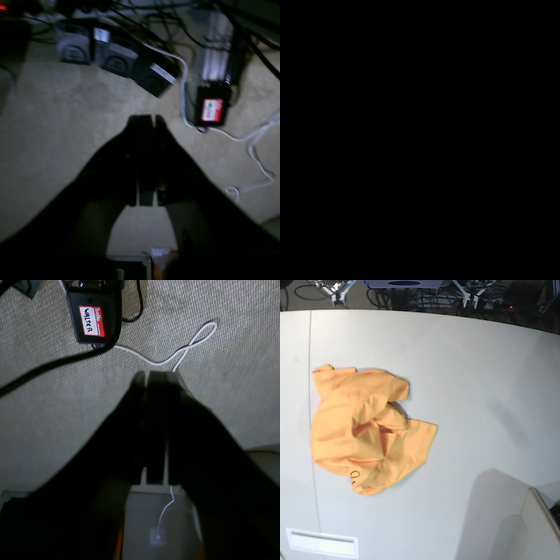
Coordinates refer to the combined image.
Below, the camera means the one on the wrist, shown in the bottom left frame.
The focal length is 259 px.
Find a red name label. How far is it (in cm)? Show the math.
Pixel: (93, 320)
Endpoints: (89, 306), (94, 336)
Apparent size = √((94 - 89)² + (336 - 306)²) = 30 px
True size ≈ 6.9 cm
Depth = focal length · true size / apparent size = 259 · 6.9 / 30 = 59.6 cm
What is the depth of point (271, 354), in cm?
79.3
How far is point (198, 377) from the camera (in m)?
0.860
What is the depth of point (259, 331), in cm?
73.1
